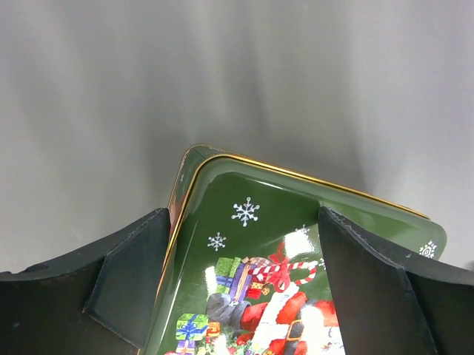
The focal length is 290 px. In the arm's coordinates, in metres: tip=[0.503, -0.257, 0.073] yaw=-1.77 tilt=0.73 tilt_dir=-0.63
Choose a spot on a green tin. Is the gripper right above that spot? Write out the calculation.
Green tin: at (244, 269)
Where the gripper would land: (242, 215)
Error right in the picture ~ -0.003 m
Error up in the picture ~ -0.025 m
Picture right, in the arm's axes = (cos(yaw), sin(yaw)) = (cos(-1.77), sin(-1.77)) = (-0.198, -0.980)
Picture up, in the arm's axes = (-sin(yaw), cos(yaw)) = (0.980, -0.198)
Move = error right * picture right + error up * picture up = -0.003 * (-0.198, -0.980) + (-0.025) * (0.980, -0.198) = (-0.024, 0.008) m
New position = tip + move = (0.503, -0.257) + (-0.024, 0.008) = (0.479, -0.249) m
Length of the move = sqrt((-0.024)**2 + 0.008**2) = 0.025 m
Lined up (within 0.02 m)? 0.025 >= 0.02, so no
